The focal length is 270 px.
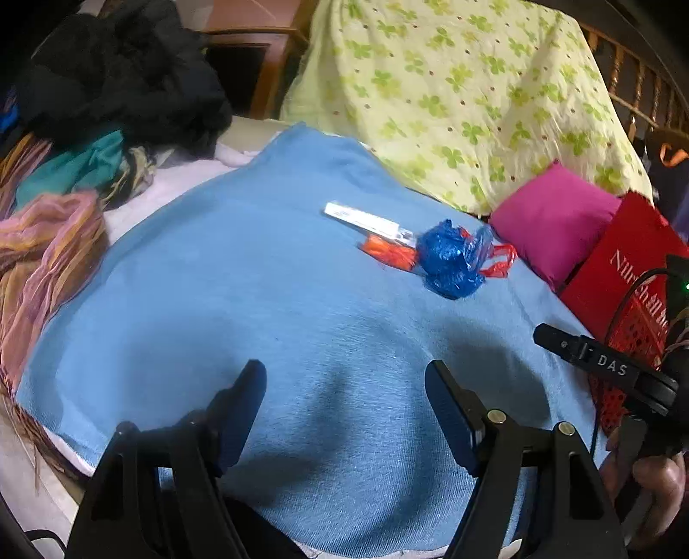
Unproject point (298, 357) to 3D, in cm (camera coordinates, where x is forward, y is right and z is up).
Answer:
(18.1, -3.2, -4.3)

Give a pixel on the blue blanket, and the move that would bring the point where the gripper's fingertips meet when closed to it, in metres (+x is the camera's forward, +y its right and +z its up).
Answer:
(259, 301), offset (0.076, -0.068, 0.030)

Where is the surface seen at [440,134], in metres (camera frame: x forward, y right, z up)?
(0.835, 0.373, 0.624)

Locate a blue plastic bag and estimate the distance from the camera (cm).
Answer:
(452, 258), 28.2 cm

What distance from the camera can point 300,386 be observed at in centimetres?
16.6

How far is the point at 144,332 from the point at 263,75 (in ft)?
3.13

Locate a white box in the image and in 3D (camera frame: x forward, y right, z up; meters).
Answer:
[366, 222], at (0.351, 0.031, 0.099)

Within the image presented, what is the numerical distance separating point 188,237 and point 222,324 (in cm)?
12.8

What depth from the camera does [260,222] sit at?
30.0 centimetres

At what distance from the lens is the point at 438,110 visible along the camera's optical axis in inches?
31.42

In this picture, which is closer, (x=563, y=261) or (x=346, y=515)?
(x=346, y=515)

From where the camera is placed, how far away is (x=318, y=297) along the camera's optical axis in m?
0.23

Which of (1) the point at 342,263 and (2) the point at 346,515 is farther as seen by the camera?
(1) the point at 342,263

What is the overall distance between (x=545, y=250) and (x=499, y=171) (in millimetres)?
509

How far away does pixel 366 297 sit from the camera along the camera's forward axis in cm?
24.8

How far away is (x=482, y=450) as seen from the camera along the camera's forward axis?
61mm

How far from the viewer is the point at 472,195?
0.86 meters

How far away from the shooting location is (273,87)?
0.69 m

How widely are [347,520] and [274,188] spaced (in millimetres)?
438
